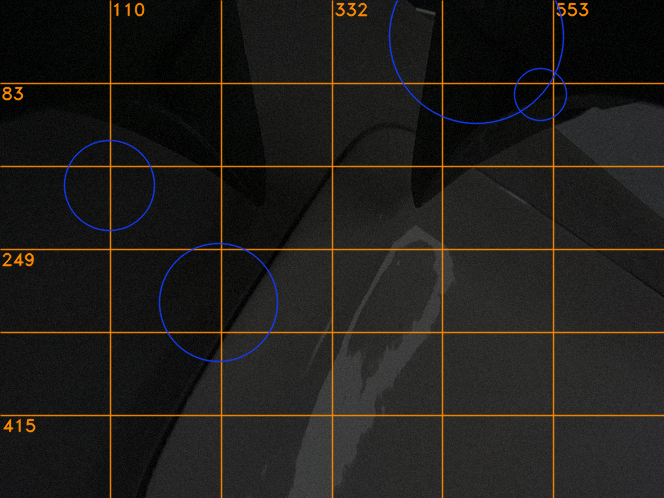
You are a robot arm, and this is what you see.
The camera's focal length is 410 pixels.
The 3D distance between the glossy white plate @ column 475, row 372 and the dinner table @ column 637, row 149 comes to 218 millimeters.
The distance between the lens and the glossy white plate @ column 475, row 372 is 145 millimeters.
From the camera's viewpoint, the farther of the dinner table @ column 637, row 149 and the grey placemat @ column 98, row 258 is the dinner table.
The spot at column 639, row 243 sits 212 millimeters from the camera.
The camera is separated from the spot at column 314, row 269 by 141 millimeters.
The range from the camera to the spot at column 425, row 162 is 124 millimeters.
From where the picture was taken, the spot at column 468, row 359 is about 146 millimeters away.
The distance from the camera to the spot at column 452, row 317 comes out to 150 millimeters.
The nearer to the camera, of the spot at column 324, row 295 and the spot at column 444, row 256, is the spot at column 324, row 295.
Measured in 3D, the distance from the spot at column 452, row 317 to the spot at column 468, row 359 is 16 millimeters.
